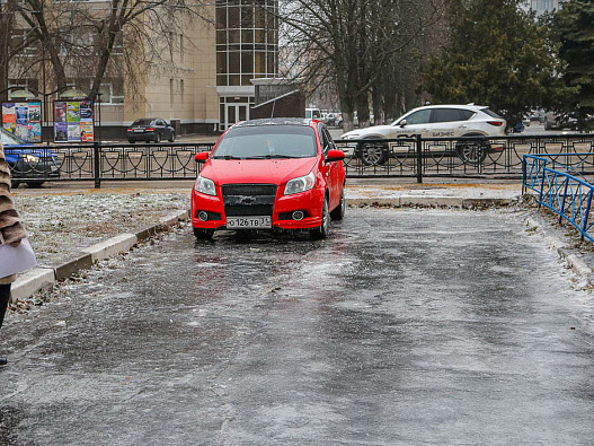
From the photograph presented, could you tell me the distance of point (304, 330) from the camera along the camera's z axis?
24.6 feet

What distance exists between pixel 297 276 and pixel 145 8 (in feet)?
95.4

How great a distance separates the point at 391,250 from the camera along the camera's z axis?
12.2 m

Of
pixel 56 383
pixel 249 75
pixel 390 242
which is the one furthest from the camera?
pixel 249 75

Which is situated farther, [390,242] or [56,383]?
[390,242]

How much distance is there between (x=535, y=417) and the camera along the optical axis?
17.5 ft

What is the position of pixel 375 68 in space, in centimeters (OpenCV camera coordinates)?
(359, -707, 4223)

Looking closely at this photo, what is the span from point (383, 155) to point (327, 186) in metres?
10.3

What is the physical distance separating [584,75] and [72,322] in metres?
44.5

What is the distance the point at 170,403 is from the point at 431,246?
298 inches

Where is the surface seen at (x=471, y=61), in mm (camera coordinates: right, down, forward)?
(8589, -7965, 45950)

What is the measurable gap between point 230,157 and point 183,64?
60.2m

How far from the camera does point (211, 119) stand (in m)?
73.9

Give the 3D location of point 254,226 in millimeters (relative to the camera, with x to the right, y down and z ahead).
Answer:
(-591, 47, 12617)

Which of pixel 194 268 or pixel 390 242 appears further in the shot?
pixel 390 242

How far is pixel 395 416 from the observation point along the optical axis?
5.27 metres

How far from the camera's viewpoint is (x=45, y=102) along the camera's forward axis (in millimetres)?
45208

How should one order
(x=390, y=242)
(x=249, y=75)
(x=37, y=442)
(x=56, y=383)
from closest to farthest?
(x=37, y=442)
(x=56, y=383)
(x=390, y=242)
(x=249, y=75)

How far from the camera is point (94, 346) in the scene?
704 centimetres

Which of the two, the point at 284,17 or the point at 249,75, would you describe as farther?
the point at 249,75

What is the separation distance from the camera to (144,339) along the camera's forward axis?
7246mm

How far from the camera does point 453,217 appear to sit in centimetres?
1650

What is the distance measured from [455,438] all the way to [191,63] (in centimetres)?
7055
